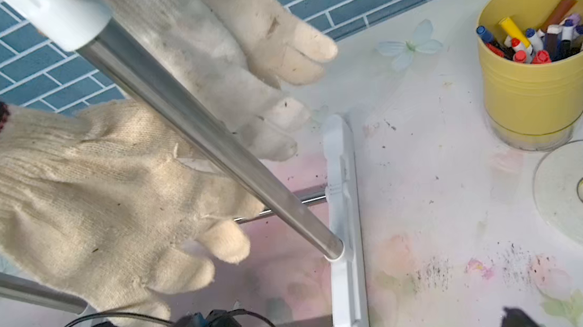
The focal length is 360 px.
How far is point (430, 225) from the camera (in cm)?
43.3
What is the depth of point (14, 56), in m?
0.642
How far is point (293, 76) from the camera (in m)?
0.284
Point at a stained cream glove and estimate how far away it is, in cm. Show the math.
Position in the image: (80, 196)
Endpoints: (37, 279), (114, 102)
Size in pixels = √((114 − 37)² + (279 − 102)²) = 193 px
Actual size ≈ 11.2 cm
Depth = focal length × actual size ÷ size in pixels = 360 × 11.2 ÷ 193 = 20.9 cm
